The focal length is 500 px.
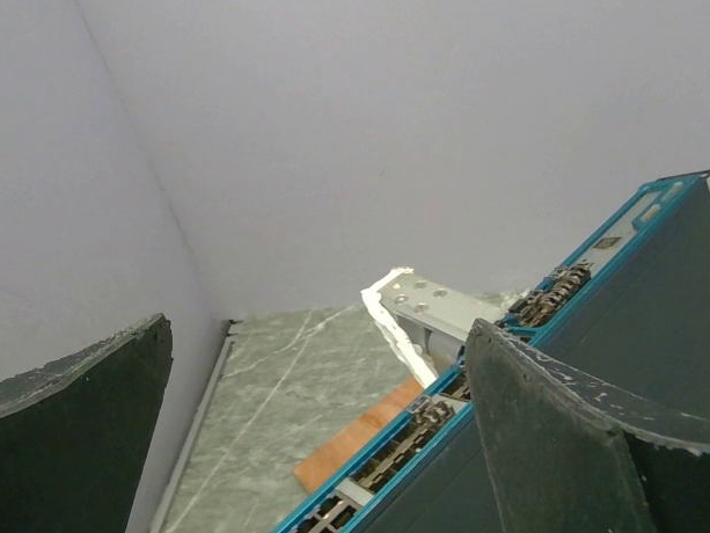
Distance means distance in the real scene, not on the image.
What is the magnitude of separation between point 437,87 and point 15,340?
0.51 m

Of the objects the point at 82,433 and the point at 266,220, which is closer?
the point at 82,433

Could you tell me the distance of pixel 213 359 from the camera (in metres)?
0.79

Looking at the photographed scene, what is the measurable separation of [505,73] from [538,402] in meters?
0.56

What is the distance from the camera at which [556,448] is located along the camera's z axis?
0.09 m

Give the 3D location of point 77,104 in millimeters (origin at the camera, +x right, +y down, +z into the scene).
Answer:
(-309, -179, 541)

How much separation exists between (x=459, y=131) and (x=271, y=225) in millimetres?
291

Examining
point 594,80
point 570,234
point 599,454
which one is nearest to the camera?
point 599,454

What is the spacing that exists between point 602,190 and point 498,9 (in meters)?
0.27

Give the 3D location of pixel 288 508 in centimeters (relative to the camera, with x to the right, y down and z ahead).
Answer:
(-7.1, 26.0, 53.4)

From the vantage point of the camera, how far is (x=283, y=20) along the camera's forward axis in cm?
57.1

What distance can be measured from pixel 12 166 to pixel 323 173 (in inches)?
14.10

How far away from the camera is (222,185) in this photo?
2.283 ft

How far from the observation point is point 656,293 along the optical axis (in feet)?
1.10

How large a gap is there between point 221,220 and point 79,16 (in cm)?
30.3

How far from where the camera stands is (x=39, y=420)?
0.08 metres

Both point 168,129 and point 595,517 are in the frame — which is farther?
point 168,129

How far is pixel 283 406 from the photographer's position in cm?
65.3

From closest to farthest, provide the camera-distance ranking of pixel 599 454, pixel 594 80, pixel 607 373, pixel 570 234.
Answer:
1. pixel 599 454
2. pixel 607 373
3. pixel 594 80
4. pixel 570 234

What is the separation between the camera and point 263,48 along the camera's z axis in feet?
1.94

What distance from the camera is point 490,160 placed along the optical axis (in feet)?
2.12

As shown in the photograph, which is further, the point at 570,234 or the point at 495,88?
the point at 570,234

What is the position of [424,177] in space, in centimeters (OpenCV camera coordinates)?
(9.2, -11.8, 66.8)
